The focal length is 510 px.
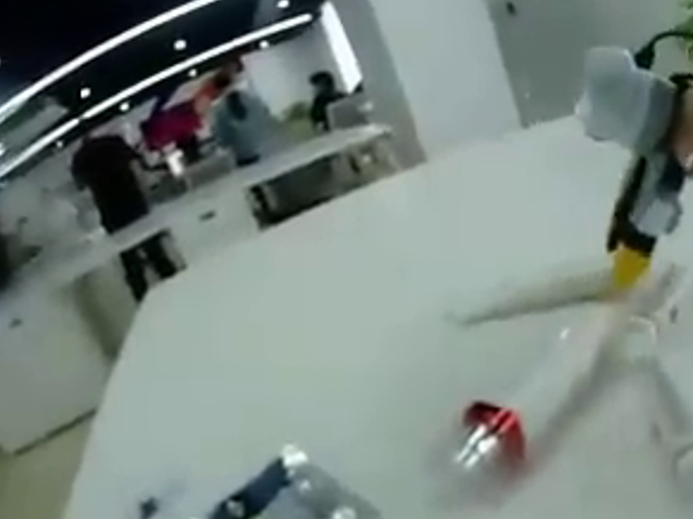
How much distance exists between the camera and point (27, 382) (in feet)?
7.712

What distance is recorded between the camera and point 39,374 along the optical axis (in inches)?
93.28

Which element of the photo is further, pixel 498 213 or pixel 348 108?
pixel 348 108

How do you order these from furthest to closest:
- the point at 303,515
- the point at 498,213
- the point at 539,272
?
the point at 498,213
the point at 539,272
the point at 303,515

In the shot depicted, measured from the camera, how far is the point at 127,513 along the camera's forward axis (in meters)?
0.380

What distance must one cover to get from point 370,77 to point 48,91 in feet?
12.013

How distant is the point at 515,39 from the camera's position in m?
3.196

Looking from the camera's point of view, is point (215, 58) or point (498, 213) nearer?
point (498, 213)

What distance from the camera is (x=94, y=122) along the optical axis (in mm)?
4797

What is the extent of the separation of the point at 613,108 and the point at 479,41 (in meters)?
2.686

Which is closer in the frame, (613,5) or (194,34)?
(613,5)

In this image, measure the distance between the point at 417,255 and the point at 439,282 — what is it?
0.104 meters

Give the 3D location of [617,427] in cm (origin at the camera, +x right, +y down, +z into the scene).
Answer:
(17.1, 10.1, 27.1)

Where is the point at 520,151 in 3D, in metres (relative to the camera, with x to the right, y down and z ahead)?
(0.370, -0.243, 1.031)

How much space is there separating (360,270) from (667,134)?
454mm

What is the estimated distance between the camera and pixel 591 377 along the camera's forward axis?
32.2 centimetres

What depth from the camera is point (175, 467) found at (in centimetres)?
41.9

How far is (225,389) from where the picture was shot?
1.724 ft

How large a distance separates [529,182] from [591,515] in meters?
0.666

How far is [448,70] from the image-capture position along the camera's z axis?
269.1 centimetres

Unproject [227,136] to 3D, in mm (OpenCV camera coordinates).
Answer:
(-982, -1034, 4026)

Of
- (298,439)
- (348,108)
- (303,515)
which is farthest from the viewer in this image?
(348,108)

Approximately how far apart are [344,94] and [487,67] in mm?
1775
